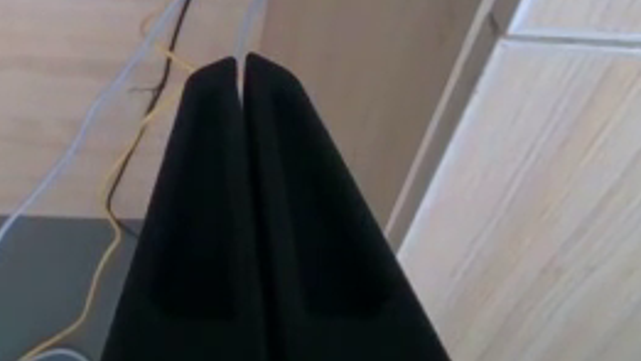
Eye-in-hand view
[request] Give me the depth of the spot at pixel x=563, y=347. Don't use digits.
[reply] fifty-nine centimetres
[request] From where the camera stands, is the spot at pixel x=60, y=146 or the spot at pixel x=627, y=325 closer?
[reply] the spot at pixel x=627, y=325
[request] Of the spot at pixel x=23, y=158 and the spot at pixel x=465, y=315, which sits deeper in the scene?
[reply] the spot at pixel x=23, y=158
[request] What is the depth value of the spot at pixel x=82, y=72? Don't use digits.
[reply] ninety-five centimetres
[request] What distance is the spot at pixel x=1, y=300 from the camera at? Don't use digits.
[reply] one hundred seven centimetres
